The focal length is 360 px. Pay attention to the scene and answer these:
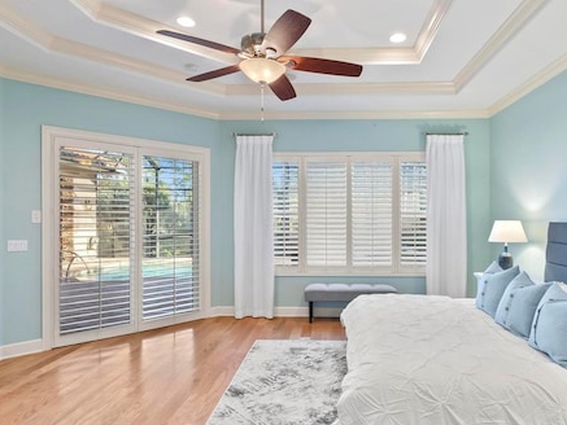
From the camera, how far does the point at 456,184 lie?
4565mm

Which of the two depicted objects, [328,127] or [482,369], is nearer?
[482,369]

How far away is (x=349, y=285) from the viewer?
4.70 m

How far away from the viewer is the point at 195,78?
2.83 meters

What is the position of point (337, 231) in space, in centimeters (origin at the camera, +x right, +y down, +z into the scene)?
(79, 26, 492)

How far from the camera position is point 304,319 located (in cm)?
485

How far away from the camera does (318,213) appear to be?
4.97 metres

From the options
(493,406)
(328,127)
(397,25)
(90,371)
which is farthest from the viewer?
(328,127)

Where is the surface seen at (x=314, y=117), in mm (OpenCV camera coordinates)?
(465, -1334, 4955)

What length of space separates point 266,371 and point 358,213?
2478 millimetres

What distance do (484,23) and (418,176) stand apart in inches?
91.6

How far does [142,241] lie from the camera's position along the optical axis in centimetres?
459

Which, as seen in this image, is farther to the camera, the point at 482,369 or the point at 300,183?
the point at 300,183

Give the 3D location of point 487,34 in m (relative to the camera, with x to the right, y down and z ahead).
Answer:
(1.75, -1.53, 2.85)

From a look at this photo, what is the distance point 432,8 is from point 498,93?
186 cm

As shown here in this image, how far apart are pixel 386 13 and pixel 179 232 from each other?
353cm

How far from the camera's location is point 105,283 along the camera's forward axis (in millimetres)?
4371

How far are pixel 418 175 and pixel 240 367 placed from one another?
3.31 m

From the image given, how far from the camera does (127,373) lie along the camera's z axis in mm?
3434

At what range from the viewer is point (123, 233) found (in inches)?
176

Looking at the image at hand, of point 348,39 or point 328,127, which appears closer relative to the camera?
point 348,39

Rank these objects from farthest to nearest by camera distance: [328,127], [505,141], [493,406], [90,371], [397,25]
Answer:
[328,127] → [505,141] → [90,371] → [397,25] → [493,406]

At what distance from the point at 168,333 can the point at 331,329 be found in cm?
198
